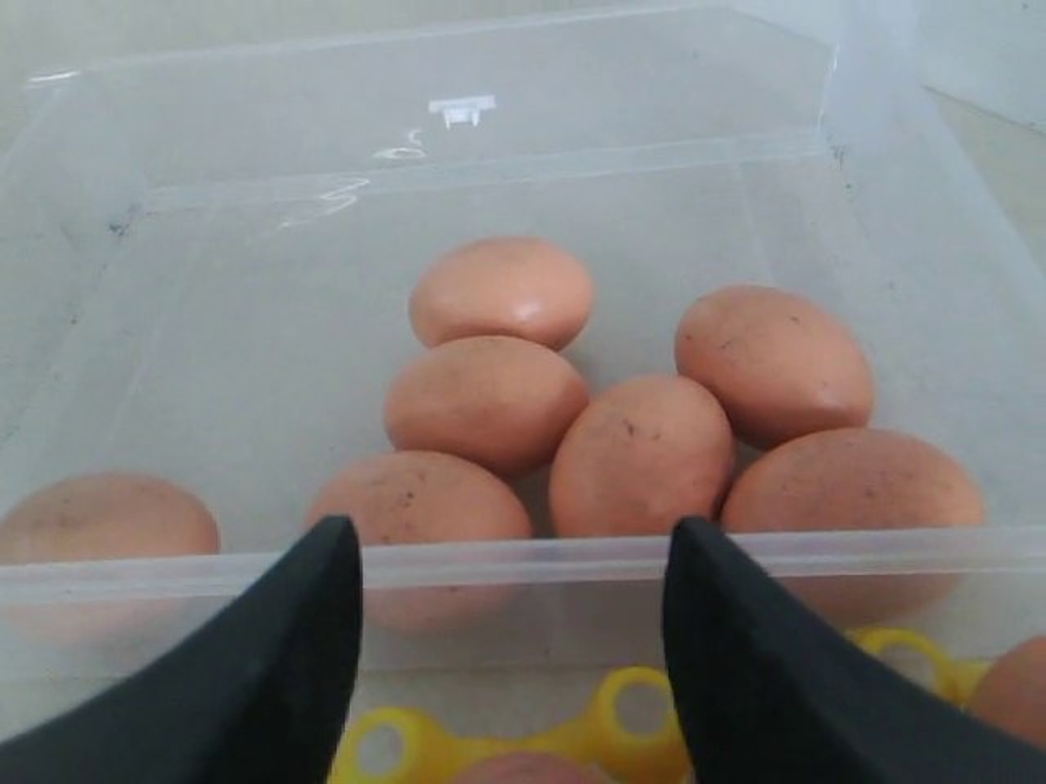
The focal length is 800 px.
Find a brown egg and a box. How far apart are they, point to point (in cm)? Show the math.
Brown egg: at (786, 371), depth ~ 20.3 cm
Box: at (223, 219), depth ~ 35.9 cm
Offset across the image ~ 20.9 cm
Depth offset = 35.9 - 20.3 = 15.6 cm
Total distance = sqrt(offset across the image**2 + depth offset**2) = sqrt(20.9**2 + 15.6**2) = 26.1 cm
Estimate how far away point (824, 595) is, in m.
0.16
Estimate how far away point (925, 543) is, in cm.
15.7
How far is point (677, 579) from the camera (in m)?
0.11
